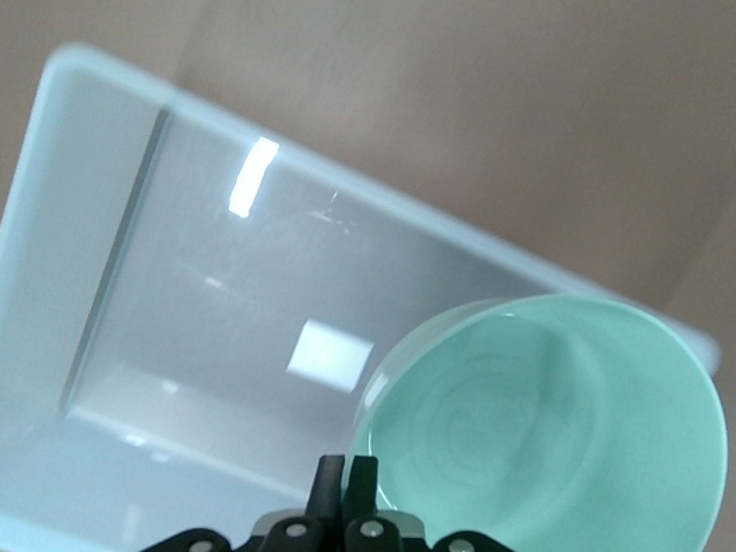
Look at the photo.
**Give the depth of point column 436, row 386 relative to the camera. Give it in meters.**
approximately 0.21 metres

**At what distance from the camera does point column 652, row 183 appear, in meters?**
approximately 0.32 metres

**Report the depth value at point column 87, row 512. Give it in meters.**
approximately 0.29 metres

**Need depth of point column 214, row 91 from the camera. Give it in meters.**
approximately 0.31 metres

